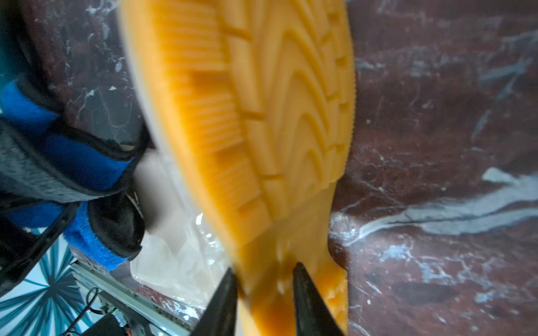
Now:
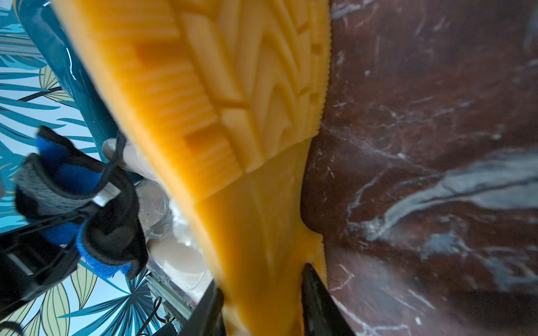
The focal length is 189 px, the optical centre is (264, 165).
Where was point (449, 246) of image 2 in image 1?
[400, 254]
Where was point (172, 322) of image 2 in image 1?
[113, 312]
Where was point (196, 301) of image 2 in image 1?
[147, 288]
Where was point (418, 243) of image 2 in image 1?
[380, 251]
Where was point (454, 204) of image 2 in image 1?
[408, 227]
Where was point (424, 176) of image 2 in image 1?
[394, 206]
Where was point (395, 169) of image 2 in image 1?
[374, 197]
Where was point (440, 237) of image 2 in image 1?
[395, 248]
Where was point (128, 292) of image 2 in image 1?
[45, 285]
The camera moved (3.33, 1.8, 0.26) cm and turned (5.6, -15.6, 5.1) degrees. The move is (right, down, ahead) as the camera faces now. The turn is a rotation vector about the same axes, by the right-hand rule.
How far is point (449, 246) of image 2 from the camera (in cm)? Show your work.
In image 1: (400, 254)
Lens distortion: small, but non-square pixels can throw off triangulation
Estimated depth ≈ 7.5 cm
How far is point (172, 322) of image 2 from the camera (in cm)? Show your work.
In image 1: (113, 312)
Lens distortion: small, but non-square pixels can throw off triangulation
Estimated depth ≈ 43.0 cm
